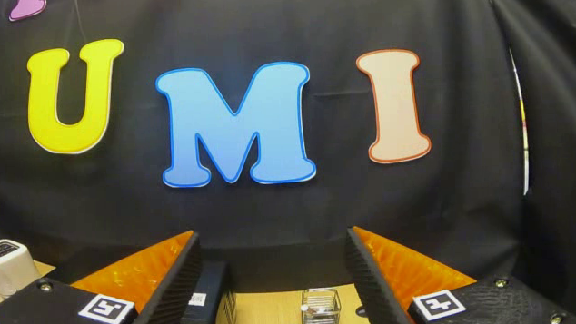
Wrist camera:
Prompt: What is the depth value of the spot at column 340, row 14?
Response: 600 millimeters

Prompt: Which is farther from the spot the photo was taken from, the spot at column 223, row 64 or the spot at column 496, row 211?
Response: The spot at column 496, row 211

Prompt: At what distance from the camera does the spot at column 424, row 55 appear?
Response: 636 millimeters

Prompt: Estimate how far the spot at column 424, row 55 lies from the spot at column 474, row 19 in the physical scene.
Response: 224 millimeters

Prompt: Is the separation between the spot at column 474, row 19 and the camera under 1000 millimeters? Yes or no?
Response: Yes

